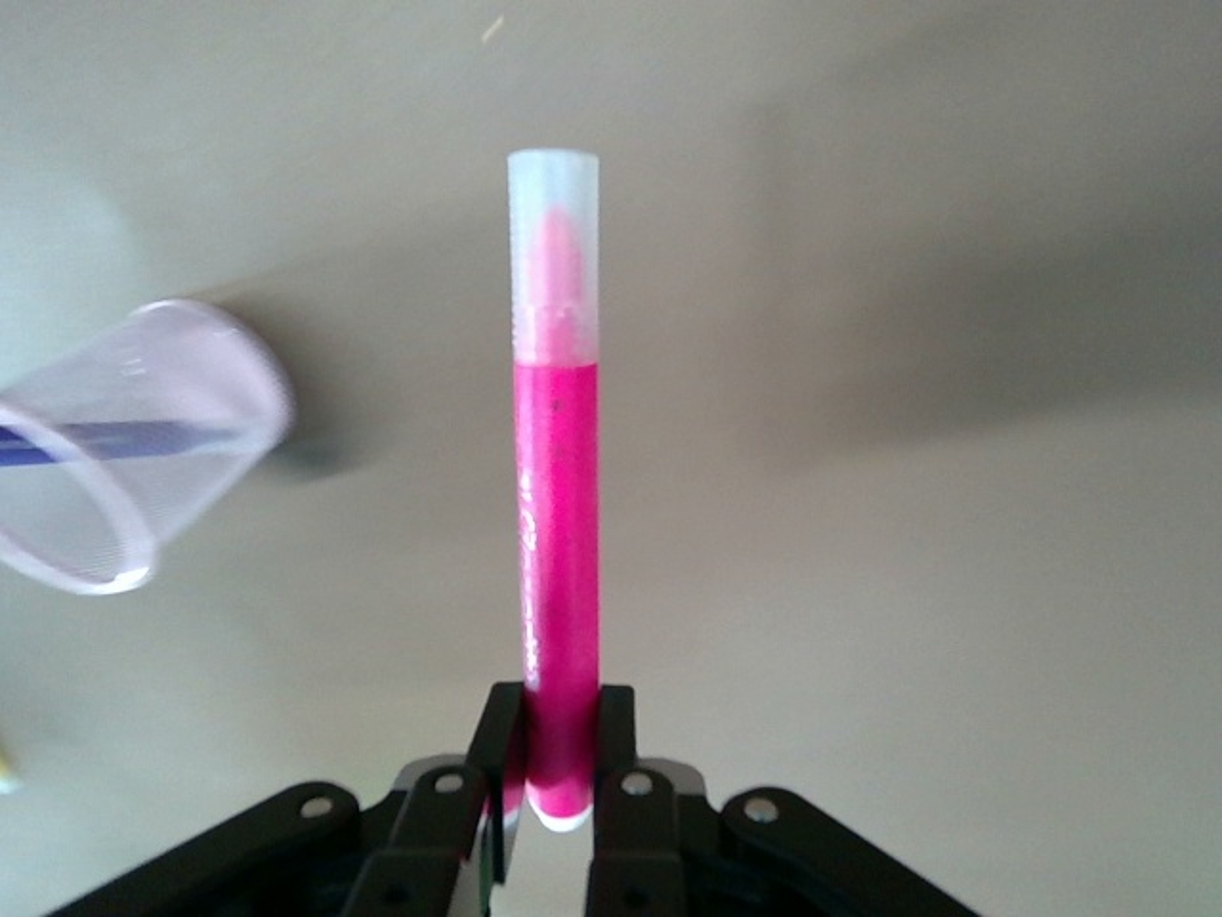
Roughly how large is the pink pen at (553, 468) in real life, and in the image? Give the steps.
Physical size ≈ 12.8 cm
Endpoints: (552, 149), (555, 829)
Size in pixels = √((555 − 552)² + (829 − 149)²) = 680 px
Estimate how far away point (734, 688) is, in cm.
36.6
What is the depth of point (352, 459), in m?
0.339
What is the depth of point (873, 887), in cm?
9.3
